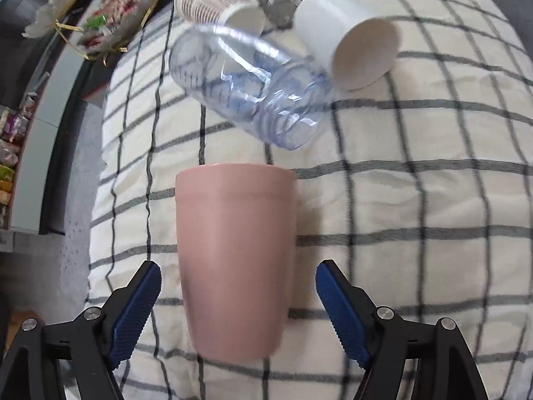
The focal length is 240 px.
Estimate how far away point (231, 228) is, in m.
0.115
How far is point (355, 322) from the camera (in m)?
0.071
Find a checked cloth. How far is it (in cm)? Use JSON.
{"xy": [412, 205], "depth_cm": 13.1}
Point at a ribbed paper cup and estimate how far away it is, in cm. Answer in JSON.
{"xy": [211, 0], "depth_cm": 17.6}
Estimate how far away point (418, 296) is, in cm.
11.7
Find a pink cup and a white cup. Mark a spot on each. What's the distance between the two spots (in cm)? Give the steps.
Pink cup: pixel (235, 256), depth ≈ 11.5 cm
White cup: pixel (349, 39), depth ≈ 11.2 cm
Gap across the image ≈ 14.2 cm
Depth gap = 11.5 − 11.2 = 0.3 cm
Distance = √(gap across the image² + depth gap²) = √(14.2² + 0.3²) = 14.2 cm
